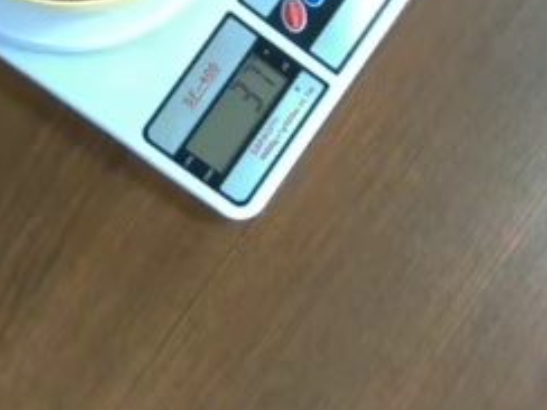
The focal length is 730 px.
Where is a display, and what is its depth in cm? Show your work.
Location: (256, 88)
Edge pixels: (203, 160), (271, 68)
Size in the image = sqrt((271 - 203)^2 + (160 - 68)^2) = 114 px
Actual size ≈ 5.0 cm
Distance from the camera = focal length * actual size / size in the image = 730 * 5.0 / 114 = 32.0 cm
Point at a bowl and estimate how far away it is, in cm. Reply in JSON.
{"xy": [122, 14], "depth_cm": 27.7}
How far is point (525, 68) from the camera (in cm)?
34.1
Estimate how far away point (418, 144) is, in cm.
33.7
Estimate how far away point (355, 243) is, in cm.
33.2
